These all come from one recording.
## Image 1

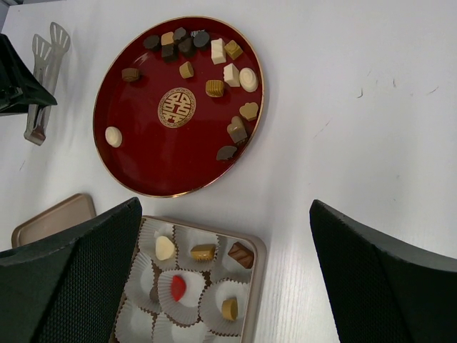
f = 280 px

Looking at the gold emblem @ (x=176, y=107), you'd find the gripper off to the right in this shot.
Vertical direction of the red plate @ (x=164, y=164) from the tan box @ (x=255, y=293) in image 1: up
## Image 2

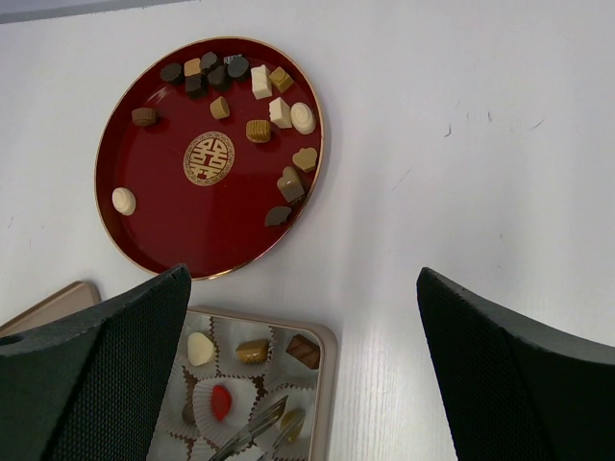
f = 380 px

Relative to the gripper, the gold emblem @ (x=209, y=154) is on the left.
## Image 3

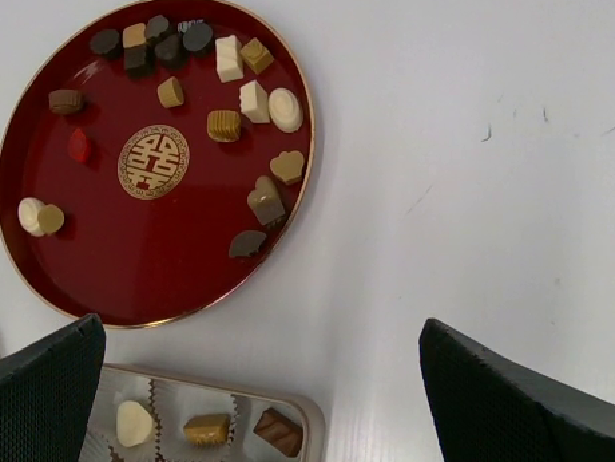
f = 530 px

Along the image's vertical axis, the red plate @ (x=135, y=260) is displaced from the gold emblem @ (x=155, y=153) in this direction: down.
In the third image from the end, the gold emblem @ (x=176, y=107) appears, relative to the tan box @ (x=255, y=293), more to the left.
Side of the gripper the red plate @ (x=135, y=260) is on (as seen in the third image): left
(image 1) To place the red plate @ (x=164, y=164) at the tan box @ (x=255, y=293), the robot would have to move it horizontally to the right in the image.
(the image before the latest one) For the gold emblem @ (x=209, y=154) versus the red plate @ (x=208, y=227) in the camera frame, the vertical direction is up.
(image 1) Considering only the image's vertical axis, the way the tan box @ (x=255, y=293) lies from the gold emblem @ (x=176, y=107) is down.
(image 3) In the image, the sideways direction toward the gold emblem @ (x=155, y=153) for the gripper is left.
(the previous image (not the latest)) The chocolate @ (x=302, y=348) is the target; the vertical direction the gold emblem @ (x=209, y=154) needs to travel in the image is down.
